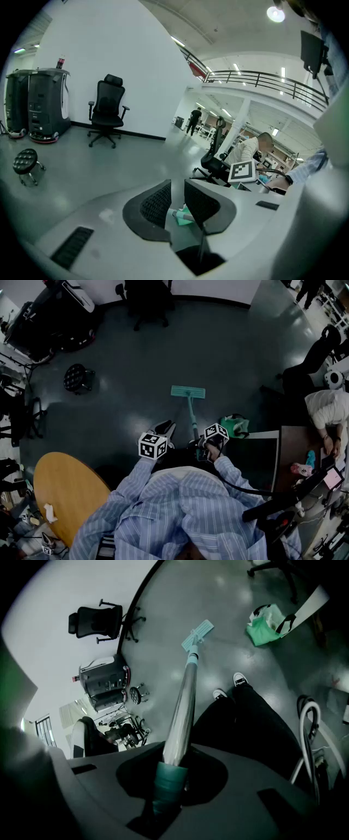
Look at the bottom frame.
Of the spot at (156, 695) and the spot at (124, 744), which sits deeper in the scene? The spot at (124, 744).
I'd like the distance from the camera to the spot at (136, 680). I need it in m. Approx. 1.62 meters.
Work out how far the spot at (136, 680) is from the spot at (124, 744). I need it in m. Approx. 1.86 meters.
The spot at (125, 648) is how far from the camera? I need it in m. Approx. 1.50 meters.
Find the depth of the spot at (133, 672). I need it in m. Approx. 1.60 meters.
